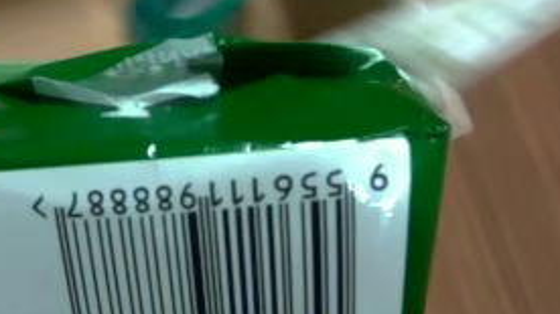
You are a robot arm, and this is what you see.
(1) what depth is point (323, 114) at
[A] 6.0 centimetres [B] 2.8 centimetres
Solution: A
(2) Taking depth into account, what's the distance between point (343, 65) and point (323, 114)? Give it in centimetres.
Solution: 1.4 centimetres
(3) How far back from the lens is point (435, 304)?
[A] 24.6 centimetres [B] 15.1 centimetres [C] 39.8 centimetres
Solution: C
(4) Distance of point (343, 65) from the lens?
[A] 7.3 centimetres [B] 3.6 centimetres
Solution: A
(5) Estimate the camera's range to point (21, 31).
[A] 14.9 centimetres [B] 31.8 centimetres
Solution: B
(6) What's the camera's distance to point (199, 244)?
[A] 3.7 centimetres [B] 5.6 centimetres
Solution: B
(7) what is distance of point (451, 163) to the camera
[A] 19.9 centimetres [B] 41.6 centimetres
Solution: B
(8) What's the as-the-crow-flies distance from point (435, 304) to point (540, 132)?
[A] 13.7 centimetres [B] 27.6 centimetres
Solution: A
